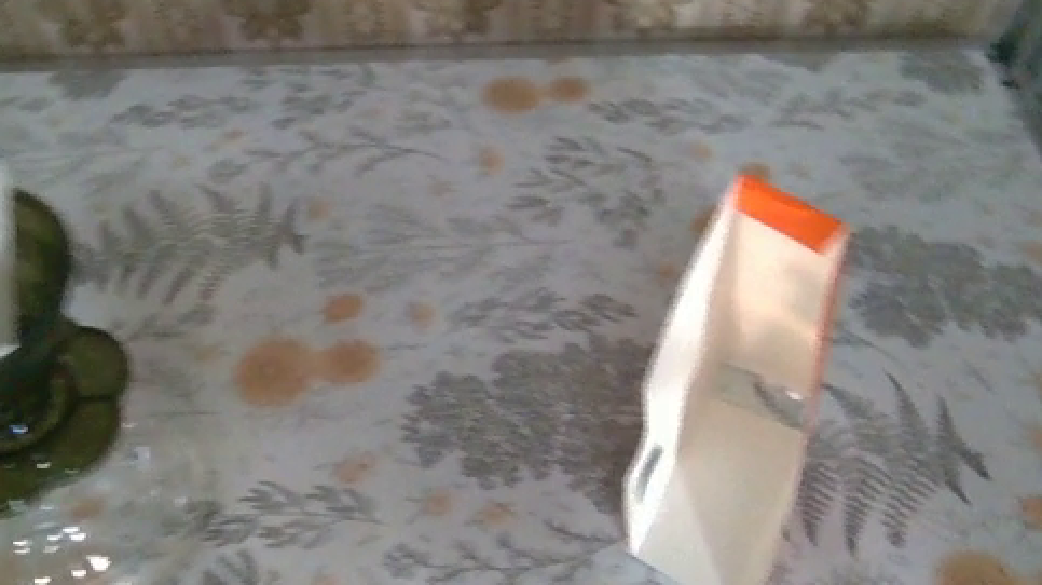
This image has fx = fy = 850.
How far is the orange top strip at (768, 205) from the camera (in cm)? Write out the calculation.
Physical span ~ 4.4 cm
Edge pixels: (735, 188), (831, 238)
Span in pixels = sqrt((831 - 735)**2 + (238 - 188)**2) = 108 px
Depth = focal length * physical span / span in pixels = 850 * 4.4 / 108 = 34.6 cm
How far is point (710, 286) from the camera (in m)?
0.35
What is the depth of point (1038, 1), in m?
0.59
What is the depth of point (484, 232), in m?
0.52
